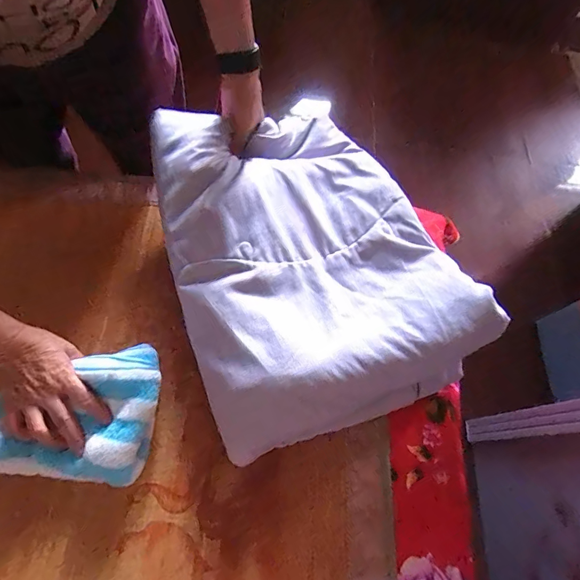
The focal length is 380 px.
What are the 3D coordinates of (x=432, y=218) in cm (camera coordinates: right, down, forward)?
(24.1, -12.1, 64.2)

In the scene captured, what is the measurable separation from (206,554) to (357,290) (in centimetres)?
34.6

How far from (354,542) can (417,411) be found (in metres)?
0.171

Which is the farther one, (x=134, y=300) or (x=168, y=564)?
(x=134, y=300)

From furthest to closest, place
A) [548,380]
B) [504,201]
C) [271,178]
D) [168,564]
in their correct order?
[504,201]
[548,380]
[271,178]
[168,564]

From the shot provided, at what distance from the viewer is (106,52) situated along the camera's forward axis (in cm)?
58.7

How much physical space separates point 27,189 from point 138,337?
13.41 inches

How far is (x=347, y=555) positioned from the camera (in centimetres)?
42.9

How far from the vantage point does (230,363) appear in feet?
1.411

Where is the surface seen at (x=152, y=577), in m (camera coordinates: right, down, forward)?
(-0.147, 0.308, 0.406)

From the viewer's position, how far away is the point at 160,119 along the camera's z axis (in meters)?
0.543

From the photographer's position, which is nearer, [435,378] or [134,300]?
[435,378]

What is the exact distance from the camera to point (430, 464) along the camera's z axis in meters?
0.472

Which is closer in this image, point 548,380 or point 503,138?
point 548,380

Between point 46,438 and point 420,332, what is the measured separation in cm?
44.1

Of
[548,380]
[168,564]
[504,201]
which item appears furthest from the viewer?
[504,201]

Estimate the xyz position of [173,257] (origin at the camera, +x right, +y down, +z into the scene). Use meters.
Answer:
(-0.154, -0.043, 0.499)

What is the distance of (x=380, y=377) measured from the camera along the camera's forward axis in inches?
16.61

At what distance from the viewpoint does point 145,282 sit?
0.564 metres

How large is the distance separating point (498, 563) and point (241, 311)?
2.598ft

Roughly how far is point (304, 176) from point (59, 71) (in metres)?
0.436

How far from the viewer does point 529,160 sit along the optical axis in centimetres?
139.2

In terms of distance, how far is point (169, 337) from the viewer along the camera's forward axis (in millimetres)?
536
